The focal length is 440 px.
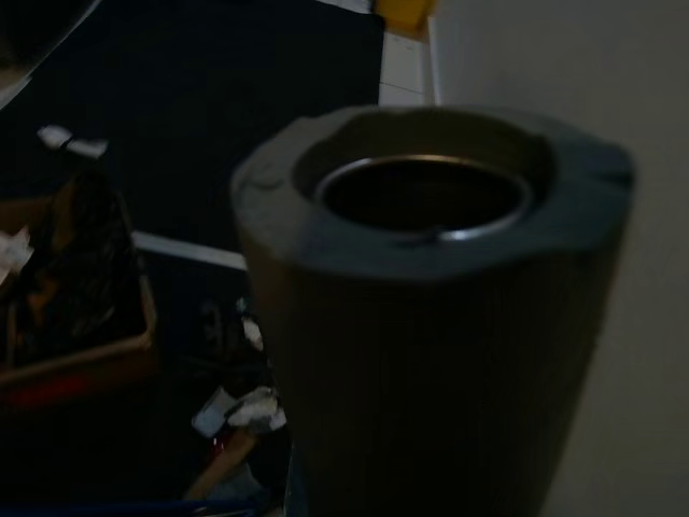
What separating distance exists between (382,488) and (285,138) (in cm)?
7.3

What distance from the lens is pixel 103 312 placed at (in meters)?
0.595

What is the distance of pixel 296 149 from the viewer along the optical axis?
0.088m

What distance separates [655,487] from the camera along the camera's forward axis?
0.418 metres

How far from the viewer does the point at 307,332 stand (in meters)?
0.071

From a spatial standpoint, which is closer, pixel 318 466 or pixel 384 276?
pixel 384 276

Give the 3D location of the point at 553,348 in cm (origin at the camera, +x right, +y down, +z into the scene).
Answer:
(3.4, 1.5, 7.2)

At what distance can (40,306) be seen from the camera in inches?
25.06

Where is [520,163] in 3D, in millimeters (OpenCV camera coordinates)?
(35, -18, 88)

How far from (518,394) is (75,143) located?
3.729 ft

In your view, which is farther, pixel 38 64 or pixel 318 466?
pixel 38 64

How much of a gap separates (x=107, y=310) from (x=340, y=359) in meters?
0.620

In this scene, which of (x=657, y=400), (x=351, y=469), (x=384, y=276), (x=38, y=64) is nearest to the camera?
(x=384, y=276)

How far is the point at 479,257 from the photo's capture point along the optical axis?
6.1 cm

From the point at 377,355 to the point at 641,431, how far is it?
50.1 centimetres

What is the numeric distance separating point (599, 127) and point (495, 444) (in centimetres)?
63.5

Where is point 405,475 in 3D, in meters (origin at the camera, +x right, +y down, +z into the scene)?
(0.011, 0.041, 0.082)

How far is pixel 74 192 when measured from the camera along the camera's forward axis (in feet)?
2.152

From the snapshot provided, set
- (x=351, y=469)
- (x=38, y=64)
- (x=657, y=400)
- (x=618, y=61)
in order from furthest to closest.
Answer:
(x=38, y=64) → (x=618, y=61) → (x=657, y=400) → (x=351, y=469)

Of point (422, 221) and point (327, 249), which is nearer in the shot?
point (327, 249)

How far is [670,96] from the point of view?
1.593ft

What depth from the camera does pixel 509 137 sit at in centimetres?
8.9

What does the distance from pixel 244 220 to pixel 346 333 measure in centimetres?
2.4
